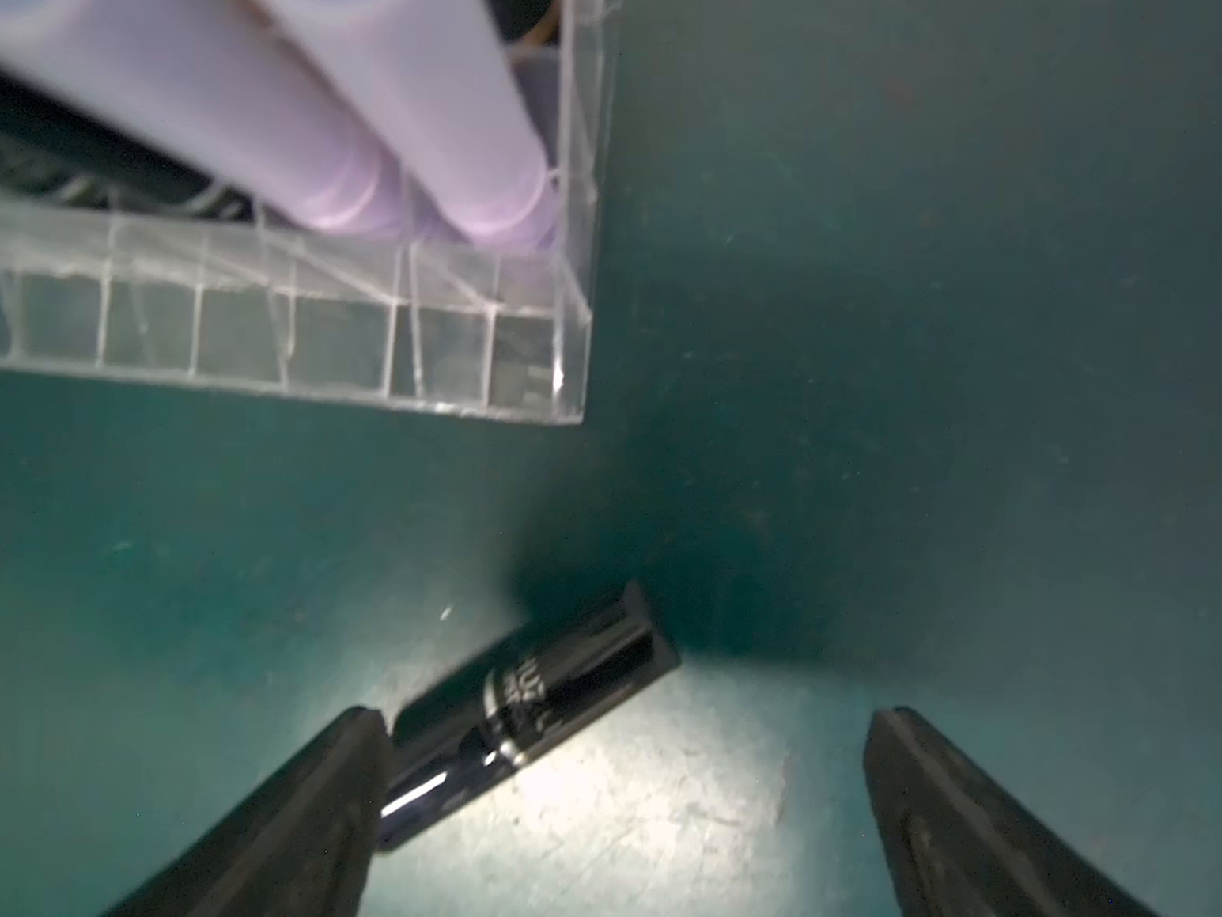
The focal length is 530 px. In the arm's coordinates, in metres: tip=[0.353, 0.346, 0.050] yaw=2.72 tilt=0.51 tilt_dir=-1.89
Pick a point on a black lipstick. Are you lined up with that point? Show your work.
Black lipstick: pixel (529, 695)
Spot straight below the gripper: (623, 693)
Offset right in the image: about -0.021 m
Offset up in the image: about 0.000 m
Image right, in the arm's axes = (cos(yaw), sin(yaw)) = (cos(2.72), sin(2.72)) = (-0.912, 0.409)
Image up, in the arm's axes = (-sin(yaw), cos(yaw)) = (-0.409, -0.912)
Move = offset right * image right + offset up * image up = -0.021 * (-0.912, 0.409) + 0.000 * (-0.409, -0.912) = (0.019, -0.009) m
Target = tip + move = (0.353, 0.346) + (0.019, -0.009) = (0.372, 0.337) m
Distance to move = sqrt(0.019^2 + (-0.009)^2) = 0.021 m
Lined up (within 0.02 m)? 0.021 >= 0.02, so no
